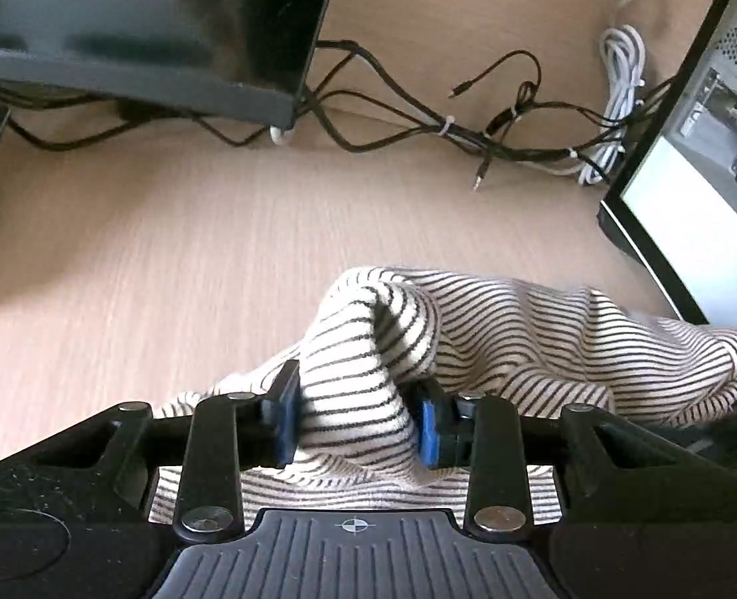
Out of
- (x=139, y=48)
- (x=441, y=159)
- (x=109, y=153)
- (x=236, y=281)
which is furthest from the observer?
(x=441, y=159)

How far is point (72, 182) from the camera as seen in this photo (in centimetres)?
28.2

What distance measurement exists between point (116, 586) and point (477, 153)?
1.542 feet

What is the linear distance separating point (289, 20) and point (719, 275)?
38.6 cm

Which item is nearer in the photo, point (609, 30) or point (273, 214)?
point (273, 214)

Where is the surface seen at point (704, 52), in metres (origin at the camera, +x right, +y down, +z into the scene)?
(0.323, -0.223, 0.347)

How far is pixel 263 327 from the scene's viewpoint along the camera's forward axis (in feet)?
0.855

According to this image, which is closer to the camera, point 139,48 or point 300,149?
point 139,48

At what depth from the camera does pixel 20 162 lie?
27.3 centimetres

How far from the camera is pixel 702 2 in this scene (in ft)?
1.280

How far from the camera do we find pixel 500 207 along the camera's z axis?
0.438 meters

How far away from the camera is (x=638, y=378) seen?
0.192 m

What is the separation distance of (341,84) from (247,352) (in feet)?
0.932

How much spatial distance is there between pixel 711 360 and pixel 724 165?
0.416m

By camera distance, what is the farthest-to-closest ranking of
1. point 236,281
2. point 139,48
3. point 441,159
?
point 441,159 > point 236,281 > point 139,48

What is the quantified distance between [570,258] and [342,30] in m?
0.285

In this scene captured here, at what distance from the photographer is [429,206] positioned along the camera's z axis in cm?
39.8

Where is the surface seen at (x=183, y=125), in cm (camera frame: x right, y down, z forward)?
(-14.8, -13.7, 36.1)

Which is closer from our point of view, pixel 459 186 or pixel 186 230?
pixel 186 230

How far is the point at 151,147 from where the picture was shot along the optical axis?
0.332 metres

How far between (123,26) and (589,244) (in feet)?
1.427

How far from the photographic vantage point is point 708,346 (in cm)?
19.9

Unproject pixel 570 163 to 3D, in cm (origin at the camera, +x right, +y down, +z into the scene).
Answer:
(23.1, -15.1, 51.9)
